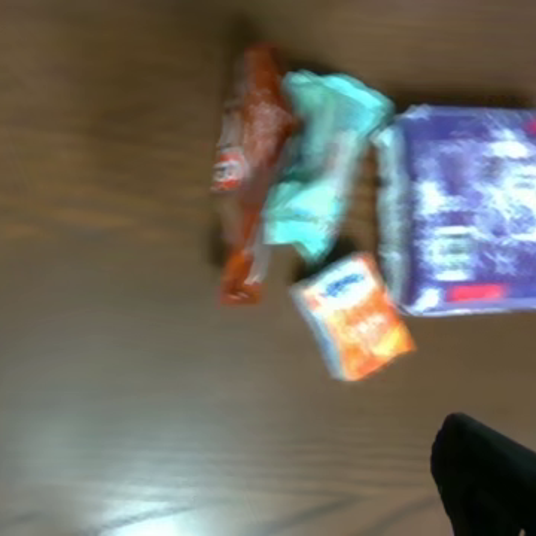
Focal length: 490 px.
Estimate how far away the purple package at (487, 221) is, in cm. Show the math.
Real size ≈ 12.8 cm
Opposite edges: (487, 109), (487, 311)
Size in the image = 311 − 109 = 202 px
Distance = focal length × real size ÷ size in the image = 490 × 12.8 ÷ 202 = 31.0 cm
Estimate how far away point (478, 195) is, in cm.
29.1
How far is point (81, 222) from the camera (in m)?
0.320
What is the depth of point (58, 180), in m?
0.318
